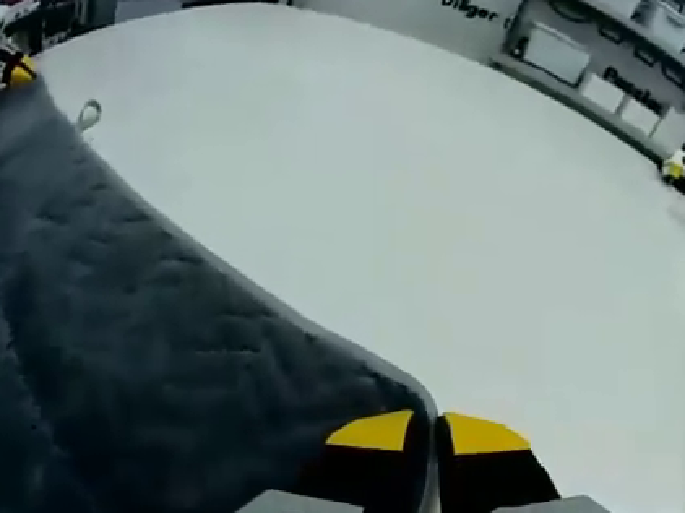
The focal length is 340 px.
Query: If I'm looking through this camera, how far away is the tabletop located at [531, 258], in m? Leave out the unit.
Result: 0.203
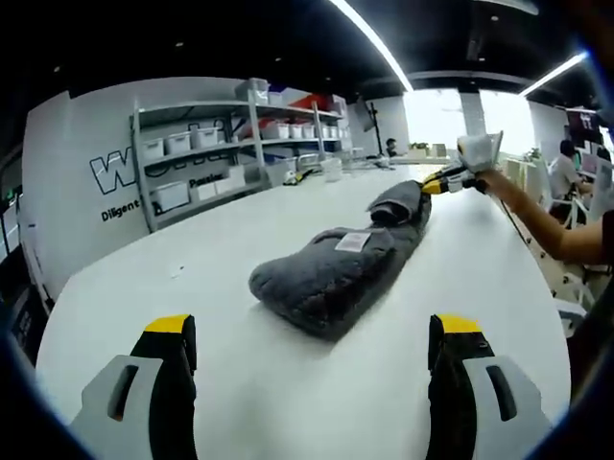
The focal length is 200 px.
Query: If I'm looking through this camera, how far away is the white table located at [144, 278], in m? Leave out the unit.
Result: 0.323
